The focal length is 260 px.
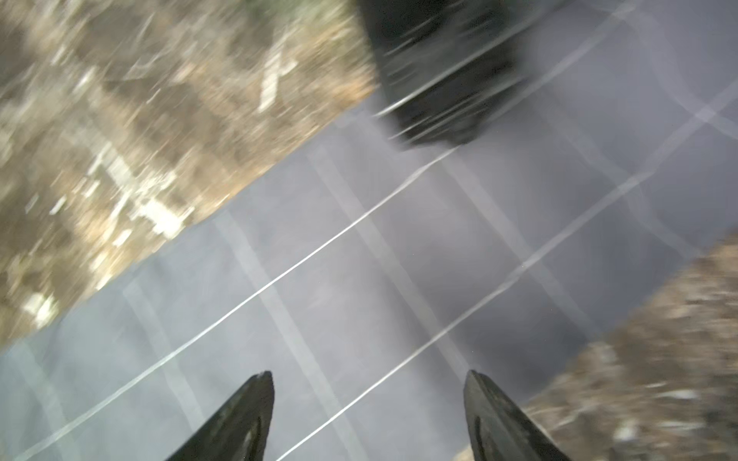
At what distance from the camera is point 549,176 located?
0.193 meters

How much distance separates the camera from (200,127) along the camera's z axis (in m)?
0.236

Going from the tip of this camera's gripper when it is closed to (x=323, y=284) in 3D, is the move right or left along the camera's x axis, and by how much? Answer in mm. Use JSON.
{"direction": "left", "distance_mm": 32}

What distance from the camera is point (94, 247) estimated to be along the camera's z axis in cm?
22.3

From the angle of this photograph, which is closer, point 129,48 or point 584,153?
point 584,153

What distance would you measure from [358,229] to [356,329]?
69mm

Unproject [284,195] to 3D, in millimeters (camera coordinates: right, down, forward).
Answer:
(-67, -30, 213)

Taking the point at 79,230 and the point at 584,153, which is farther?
the point at 79,230

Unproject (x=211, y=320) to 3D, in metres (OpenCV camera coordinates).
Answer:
(-0.119, 0.061, 0.199)

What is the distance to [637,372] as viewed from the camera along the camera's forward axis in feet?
0.557

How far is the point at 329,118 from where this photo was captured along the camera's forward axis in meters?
0.223

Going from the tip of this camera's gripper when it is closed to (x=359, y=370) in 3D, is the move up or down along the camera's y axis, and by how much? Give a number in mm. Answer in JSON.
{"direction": "down", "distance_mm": 38}

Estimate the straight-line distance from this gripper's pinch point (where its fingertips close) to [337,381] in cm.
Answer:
10.0

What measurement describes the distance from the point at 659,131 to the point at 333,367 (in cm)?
29.1

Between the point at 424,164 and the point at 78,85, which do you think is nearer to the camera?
the point at 424,164

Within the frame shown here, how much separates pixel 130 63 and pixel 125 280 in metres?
0.202

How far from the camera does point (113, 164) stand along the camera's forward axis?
0.777 feet

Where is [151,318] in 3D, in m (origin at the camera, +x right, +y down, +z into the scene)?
(-0.170, 0.062, 0.205)

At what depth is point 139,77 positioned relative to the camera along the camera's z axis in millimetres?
252

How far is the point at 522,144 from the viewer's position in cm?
19.8

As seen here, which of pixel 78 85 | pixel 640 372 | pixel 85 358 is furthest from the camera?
pixel 78 85

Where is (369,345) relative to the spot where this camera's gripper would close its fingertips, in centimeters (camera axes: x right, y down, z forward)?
(0.3, 2.3, 8.9)

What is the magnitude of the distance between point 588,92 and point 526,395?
0.217m

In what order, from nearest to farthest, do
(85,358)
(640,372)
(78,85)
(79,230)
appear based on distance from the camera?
(640,372) → (85,358) → (79,230) → (78,85)

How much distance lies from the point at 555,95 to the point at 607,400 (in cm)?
20.6

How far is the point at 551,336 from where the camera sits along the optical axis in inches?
6.99

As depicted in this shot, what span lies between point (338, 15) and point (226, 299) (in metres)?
0.257
